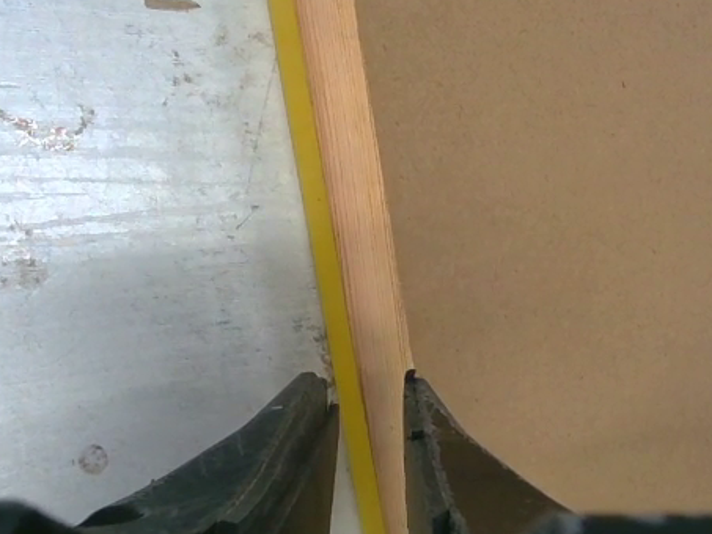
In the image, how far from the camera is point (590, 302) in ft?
0.669

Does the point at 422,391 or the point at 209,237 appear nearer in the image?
the point at 422,391

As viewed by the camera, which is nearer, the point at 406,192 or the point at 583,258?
the point at 406,192

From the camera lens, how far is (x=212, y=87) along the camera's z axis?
17.0cm

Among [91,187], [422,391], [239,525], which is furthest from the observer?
[91,187]

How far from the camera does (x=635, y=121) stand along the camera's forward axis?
0.210 m

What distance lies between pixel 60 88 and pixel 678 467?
21.1 cm

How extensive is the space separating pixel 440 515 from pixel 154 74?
0.430ft

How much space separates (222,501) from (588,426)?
154 mm

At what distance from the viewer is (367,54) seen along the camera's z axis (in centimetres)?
17.7

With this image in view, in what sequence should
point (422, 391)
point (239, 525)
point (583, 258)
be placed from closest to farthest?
point (239, 525) < point (422, 391) < point (583, 258)

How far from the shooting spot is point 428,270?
183 mm

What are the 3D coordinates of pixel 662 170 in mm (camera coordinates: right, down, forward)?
(98, -31, 214)

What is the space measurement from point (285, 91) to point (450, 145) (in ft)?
0.150

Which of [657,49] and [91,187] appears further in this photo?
[657,49]

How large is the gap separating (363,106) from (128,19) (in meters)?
0.058

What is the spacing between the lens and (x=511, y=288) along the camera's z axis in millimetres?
194

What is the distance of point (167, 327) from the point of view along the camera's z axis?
166mm

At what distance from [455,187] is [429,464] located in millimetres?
108

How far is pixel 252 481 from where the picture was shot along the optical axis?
8.5 cm

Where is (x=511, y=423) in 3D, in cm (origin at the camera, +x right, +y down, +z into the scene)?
(4.5, 4.6, 19.4)

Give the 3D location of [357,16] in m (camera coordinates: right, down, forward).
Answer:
(0.001, -0.063, 0.176)

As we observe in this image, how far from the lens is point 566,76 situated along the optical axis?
7.88 inches
